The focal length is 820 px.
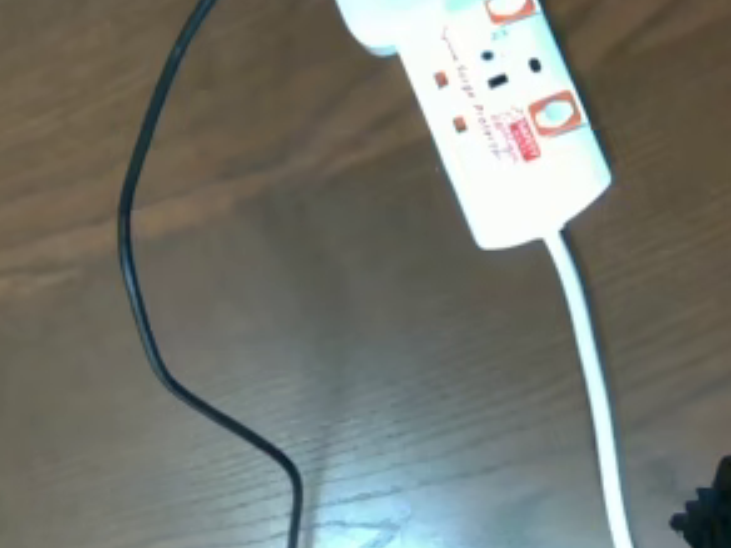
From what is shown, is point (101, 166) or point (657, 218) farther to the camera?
point (101, 166)

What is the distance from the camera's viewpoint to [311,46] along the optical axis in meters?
0.406

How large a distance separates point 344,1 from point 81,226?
0.188m

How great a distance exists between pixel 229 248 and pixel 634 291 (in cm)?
19.7

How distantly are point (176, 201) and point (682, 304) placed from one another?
0.251m

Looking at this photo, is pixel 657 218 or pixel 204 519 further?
pixel 204 519

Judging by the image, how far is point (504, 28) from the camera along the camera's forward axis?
1.226 ft

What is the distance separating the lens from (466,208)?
379mm

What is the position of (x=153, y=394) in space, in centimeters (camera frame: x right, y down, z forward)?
(-11.4, 6.5, 42.9)

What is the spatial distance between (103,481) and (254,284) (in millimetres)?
141

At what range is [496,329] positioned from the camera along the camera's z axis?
405 millimetres

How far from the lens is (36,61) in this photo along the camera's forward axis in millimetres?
424

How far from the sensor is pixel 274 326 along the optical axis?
41.8cm

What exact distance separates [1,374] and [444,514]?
25.3 cm

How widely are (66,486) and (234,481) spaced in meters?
0.098

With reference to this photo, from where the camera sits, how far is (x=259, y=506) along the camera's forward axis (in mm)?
427

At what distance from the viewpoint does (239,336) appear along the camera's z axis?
1.381ft

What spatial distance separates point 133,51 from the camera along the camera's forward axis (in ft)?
1.367

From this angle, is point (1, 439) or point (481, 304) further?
point (1, 439)

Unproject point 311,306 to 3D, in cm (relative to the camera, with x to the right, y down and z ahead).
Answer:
(-2.8, 1.7, 41.5)

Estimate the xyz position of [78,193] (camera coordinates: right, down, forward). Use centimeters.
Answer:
(-15.6, -4.3, 42.6)
